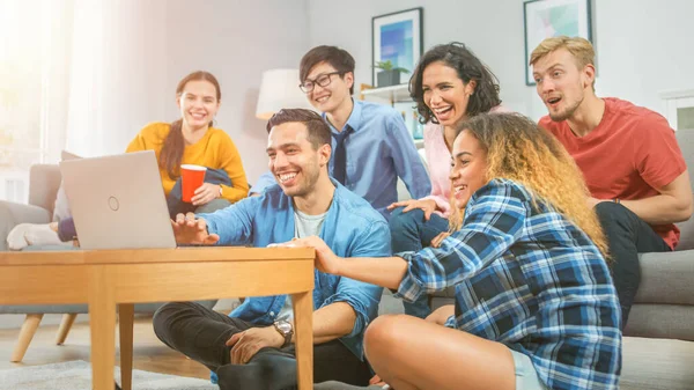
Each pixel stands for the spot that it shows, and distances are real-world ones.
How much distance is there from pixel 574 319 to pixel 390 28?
165 inches

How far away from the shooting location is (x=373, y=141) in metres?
2.43

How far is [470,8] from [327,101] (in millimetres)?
2608

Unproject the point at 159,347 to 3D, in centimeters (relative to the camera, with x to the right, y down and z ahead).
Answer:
(-83, 67, 304)

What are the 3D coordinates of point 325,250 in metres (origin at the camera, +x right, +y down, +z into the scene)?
(-0.04, 0.10, 1.22)

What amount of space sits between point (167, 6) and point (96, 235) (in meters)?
3.49

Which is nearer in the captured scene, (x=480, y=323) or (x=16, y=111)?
(x=480, y=323)

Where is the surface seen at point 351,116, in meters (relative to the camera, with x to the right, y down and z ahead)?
(0.01, -0.28, 2.47)

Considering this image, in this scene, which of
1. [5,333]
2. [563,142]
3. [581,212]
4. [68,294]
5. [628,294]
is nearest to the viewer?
[68,294]

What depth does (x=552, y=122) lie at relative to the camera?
2281 mm

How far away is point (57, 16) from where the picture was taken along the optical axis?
165 inches

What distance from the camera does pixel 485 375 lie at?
1.14 meters

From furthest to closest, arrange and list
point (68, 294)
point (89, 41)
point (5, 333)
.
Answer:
point (89, 41), point (5, 333), point (68, 294)

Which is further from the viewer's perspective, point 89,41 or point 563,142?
point 89,41

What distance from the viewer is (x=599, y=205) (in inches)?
74.7

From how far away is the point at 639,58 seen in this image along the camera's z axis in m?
4.14

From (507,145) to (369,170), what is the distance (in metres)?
1.16

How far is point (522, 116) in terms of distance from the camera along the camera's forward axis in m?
1.37

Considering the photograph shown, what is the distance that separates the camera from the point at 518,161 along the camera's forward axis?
1.26 meters

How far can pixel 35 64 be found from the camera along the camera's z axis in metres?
4.11

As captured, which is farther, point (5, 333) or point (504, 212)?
point (5, 333)

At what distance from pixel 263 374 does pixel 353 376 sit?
35 cm

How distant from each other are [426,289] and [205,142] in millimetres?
2093
